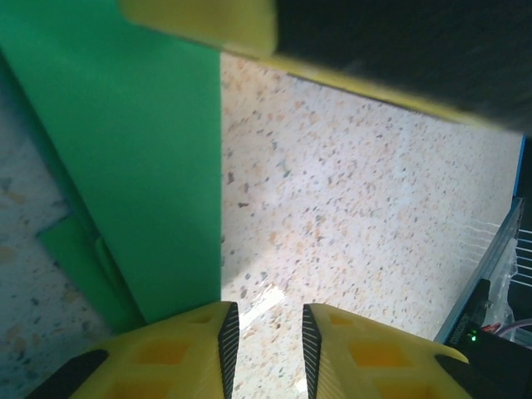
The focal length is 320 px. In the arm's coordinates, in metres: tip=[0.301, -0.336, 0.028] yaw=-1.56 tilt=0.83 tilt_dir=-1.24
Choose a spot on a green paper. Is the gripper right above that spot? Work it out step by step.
Green paper: pixel (122, 95)
Going straight down, the gripper lands at: (233, 296)
Offset right in the picture ≈ -0.030 m
Offset up in the picture ≈ 0.060 m
Picture right, in the arm's axes = (cos(yaw), sin(yaw)) = (cos(-1.56), sin(-1.56)) = (0.011, -1.000)
Picture up, in the arm's axes = (-sin(yaw), cos(yaw)) = (1.000, 0.011)
Move = offset right · picture right + offset up · picture up = -0.030 · (0.011, -1.000) + 0.060 · (1.000, 0.011) = (0.060, 0.031) m
Goal = tip + move = (0.301, -0.336) + (0.060, 0.031) = (0.361, -0.305) m
Distance to move = √(0.060² + 0.031²) = 0.068 m
Lined up (within 0.02 m)? 0.068 ≥ 0.02, so no
